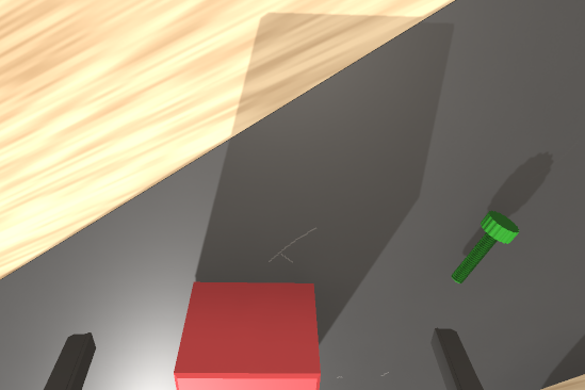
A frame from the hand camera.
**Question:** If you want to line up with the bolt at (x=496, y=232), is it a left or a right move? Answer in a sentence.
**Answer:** To grasp the bolt at (x=496, y=232), the jaws have to slide right.

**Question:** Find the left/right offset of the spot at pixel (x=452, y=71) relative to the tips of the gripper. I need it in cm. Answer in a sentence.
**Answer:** The TCP must translate sideways to align with the spot at pixel (x=452, y=71), by 6.8 cm right.

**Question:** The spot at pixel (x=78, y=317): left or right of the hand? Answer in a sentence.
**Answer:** Compared with the jaws, the spot at pixel (x=78, y=317) is off to the left.

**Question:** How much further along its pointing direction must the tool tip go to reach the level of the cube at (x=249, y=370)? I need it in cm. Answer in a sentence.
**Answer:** The forward distance from the fingertips along the approach axis to the cube at (x=249, y=370) is 2.3 cm.

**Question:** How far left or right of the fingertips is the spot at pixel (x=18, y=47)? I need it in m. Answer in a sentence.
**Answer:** The sideways correction needed to align the end effector with the spot at pixel (x=18, y=47) is 0.082 m left.

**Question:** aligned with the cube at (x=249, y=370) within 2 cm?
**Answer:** No.

